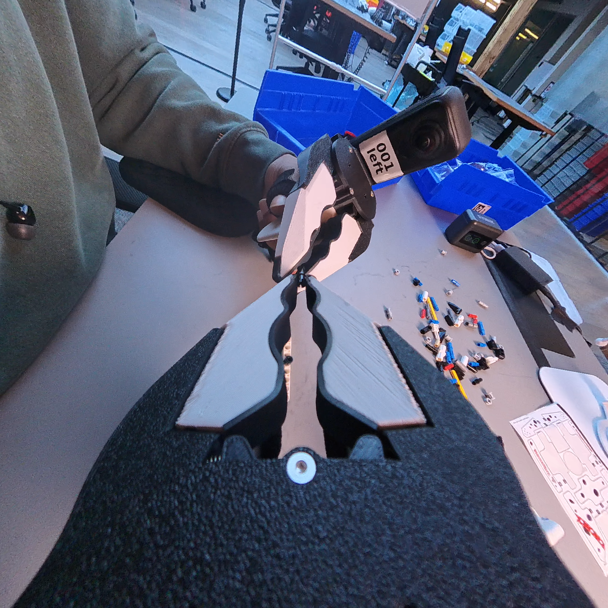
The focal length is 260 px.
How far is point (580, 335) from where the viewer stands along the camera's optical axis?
1.585 ft

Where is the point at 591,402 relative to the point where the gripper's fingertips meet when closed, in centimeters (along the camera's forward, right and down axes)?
(21.7, 41.7, 15.7)

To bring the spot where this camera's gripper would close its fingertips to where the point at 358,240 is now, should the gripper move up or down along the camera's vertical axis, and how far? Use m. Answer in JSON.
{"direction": "up", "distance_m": 0.040}

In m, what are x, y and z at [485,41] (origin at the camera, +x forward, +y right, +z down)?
(4.033, 2.872, -4.148)

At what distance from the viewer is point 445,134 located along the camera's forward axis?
0.181 meters

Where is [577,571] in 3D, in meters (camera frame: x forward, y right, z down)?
(0.228, 0.245, 0.239)

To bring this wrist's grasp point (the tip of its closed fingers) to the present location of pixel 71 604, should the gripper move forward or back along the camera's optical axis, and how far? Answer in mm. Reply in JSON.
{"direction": "back", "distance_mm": 116}

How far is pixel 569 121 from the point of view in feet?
12.953

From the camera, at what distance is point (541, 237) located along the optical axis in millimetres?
2971

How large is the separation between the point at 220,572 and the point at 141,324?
22.1cm

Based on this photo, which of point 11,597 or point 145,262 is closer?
point 11,597

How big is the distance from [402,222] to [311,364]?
0.370 metres

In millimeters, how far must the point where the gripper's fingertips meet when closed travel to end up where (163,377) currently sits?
94

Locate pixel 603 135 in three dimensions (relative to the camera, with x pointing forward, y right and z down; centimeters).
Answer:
(352.1, 413.7, -232.3)

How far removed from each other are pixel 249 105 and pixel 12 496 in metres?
0.676

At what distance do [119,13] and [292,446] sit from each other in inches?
16.69

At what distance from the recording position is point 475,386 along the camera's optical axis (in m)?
0.313

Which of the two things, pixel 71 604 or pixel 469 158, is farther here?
pixel 469 158

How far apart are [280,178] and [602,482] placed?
47.9cm

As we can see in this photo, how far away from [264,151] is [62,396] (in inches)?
10.85

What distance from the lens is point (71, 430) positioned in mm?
167

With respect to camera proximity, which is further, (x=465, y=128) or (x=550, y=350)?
(x=550, y=350)

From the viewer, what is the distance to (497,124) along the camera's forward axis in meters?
4.541

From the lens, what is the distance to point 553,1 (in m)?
4.482

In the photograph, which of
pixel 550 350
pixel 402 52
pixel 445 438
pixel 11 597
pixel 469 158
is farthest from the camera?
pixel 402 52

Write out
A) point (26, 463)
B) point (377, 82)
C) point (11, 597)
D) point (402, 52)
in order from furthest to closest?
point (377, 82)
point (402, 52)
point (26, 463)
point (11, 597)

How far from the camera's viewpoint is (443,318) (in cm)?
37.0
